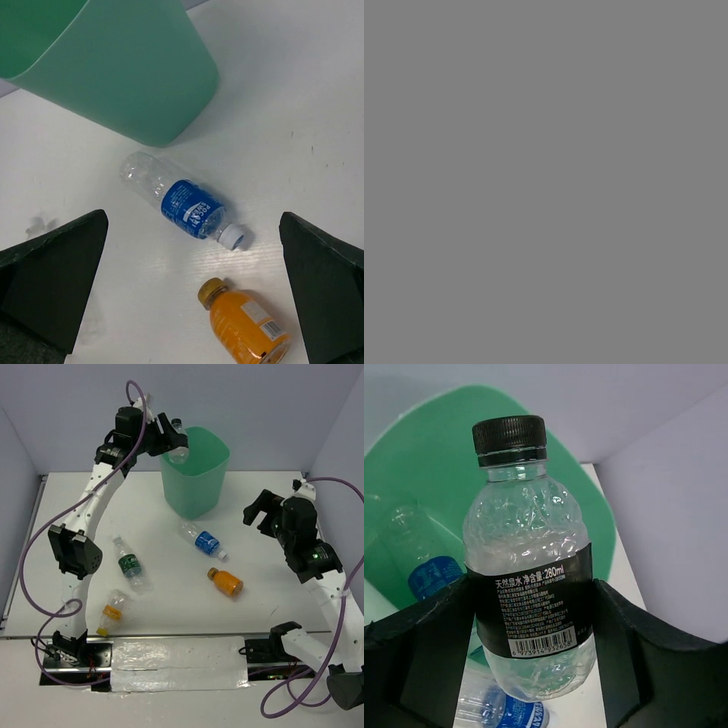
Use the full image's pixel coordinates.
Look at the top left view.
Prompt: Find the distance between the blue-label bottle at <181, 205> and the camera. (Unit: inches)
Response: Roughly 15.8 inches.

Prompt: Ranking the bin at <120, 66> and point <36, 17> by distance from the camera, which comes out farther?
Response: I think point <36, 17>.

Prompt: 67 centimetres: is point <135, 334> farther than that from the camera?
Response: No

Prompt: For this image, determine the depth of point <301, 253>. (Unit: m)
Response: Around 0.112 metres.

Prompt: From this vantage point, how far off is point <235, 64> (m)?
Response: It's 0.482 metres away.

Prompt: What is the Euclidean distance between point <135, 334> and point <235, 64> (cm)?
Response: About 44.9 centimetres, straight-line.

